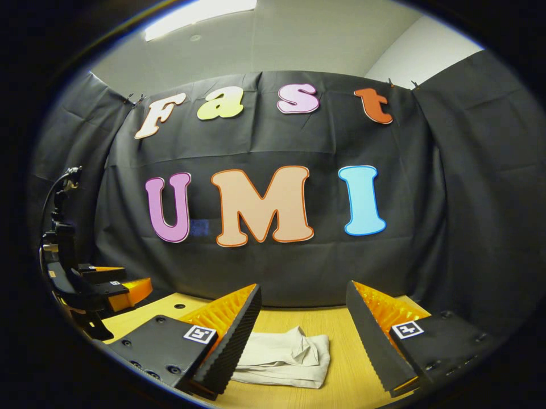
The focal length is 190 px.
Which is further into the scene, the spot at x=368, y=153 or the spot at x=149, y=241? spot at x=149, y=241
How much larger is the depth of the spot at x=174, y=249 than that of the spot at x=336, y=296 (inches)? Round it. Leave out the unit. 5
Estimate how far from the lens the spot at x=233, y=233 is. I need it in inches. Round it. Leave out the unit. 26
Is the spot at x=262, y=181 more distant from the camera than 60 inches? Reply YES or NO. NO
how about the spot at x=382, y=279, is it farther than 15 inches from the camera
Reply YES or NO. YES
